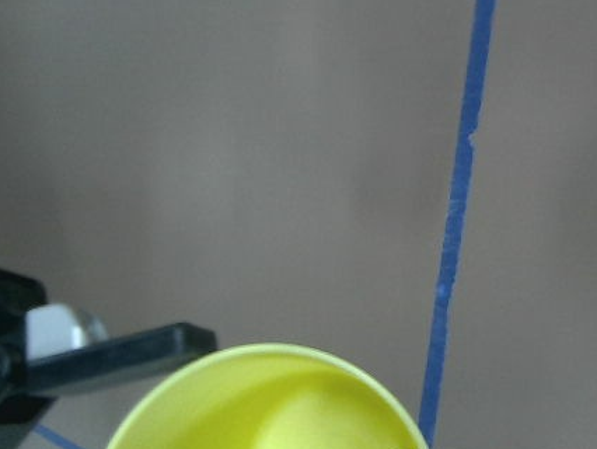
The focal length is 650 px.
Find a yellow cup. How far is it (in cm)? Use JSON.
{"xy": [257, 410], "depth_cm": 19.8}
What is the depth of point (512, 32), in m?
0.305
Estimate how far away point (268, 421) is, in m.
0.204
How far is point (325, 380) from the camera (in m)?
0.199
